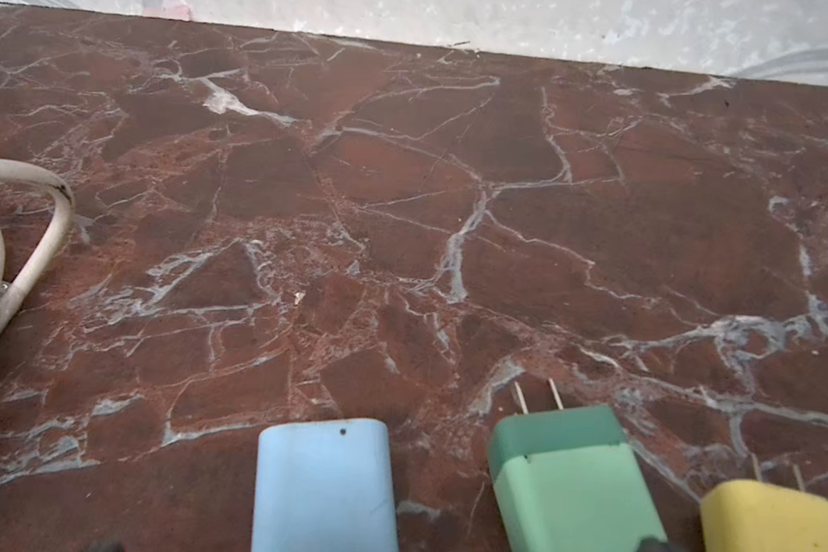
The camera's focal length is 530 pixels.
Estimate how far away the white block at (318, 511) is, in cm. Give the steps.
True size ≈ 4.0 cm
Opposite edges: (254, 516), (394, 506)
Apparent size = √((394 - 254)² + (516 - 506)²) = 140 px
Distance from the camera = focal length × true size / apparent size = 530 × 4.0 / 140 = 15.1 cm
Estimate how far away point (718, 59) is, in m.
0.40
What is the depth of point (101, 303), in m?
0.23
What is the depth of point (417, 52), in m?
0.39
